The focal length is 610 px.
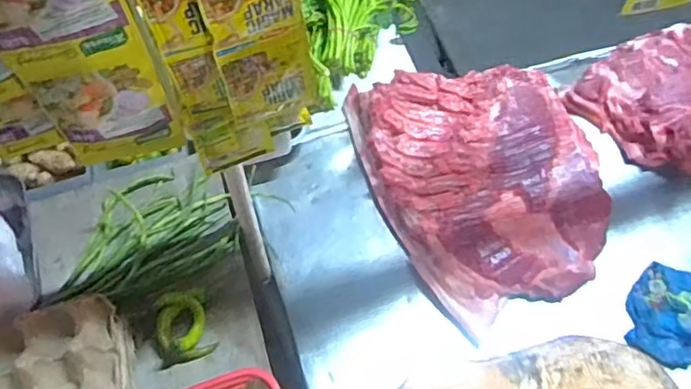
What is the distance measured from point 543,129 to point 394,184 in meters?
0.258

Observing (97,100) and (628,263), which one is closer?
(97,100)

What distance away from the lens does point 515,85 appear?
38.38 inches

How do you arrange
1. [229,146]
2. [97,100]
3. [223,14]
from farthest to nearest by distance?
1. [229,146]
2. [97,100]
3. [223,14]

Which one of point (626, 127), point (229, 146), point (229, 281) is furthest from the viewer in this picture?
point (626, 127)

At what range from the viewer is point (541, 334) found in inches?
33.54

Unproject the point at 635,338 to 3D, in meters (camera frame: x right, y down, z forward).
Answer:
(0.391, 0.193, 0.836)

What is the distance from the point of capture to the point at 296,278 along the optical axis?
2.840 ft

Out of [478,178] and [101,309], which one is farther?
[478,178]

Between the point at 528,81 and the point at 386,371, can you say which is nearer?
the point at 386,371

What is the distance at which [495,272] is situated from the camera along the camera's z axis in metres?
0.832

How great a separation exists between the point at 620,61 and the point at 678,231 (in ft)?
0.953

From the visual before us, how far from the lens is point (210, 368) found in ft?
2.218

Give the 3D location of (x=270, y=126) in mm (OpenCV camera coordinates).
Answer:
(-70, -64, 566)

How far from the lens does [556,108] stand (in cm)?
96.7

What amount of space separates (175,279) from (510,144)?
52.9 cm

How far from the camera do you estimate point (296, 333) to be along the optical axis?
0.838m

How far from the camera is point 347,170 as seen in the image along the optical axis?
37.96 inches

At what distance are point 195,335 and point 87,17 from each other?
1.315 ft

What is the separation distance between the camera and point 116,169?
83.3cm

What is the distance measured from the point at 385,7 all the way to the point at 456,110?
0.784 ft

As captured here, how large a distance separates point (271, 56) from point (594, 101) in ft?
2.366

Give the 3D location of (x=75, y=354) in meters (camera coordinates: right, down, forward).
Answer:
(-0.249, 0.147, 0.574)
